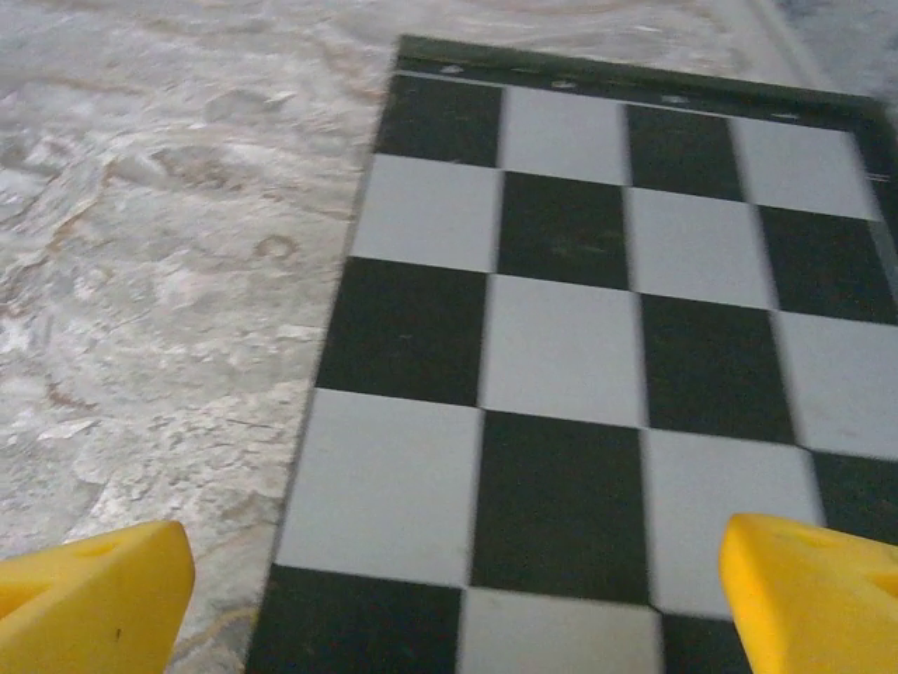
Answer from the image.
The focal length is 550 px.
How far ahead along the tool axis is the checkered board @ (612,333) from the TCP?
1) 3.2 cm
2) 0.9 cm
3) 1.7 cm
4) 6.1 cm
4
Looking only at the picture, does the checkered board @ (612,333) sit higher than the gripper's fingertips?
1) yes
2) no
1
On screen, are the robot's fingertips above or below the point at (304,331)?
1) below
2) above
1
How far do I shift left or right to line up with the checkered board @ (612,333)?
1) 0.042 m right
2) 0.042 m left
1
